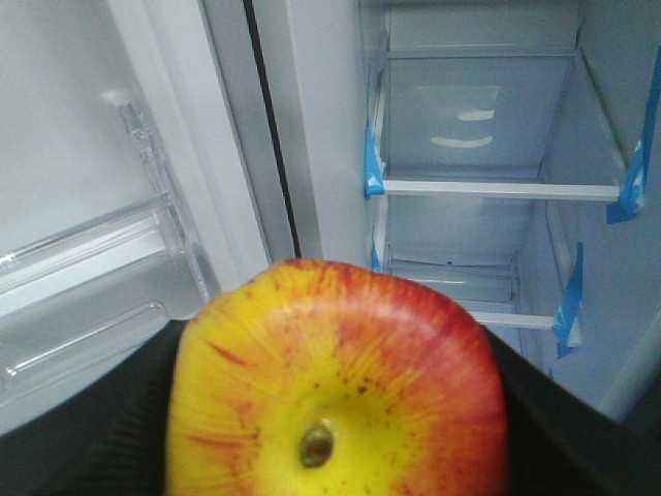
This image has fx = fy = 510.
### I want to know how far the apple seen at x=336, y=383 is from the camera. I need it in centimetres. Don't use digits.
Nine centimetres

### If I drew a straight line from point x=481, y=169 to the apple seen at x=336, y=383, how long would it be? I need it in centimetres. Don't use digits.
Ninety-eight centimetres

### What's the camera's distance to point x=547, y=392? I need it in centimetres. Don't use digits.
Nine centimetres

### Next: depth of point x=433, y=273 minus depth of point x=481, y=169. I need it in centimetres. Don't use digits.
Sixteen centimetres

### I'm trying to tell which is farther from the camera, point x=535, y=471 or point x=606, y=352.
Point x=606, y=352

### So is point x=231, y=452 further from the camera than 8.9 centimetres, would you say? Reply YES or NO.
NO

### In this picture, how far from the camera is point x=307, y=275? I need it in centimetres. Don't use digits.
Nine centimetres

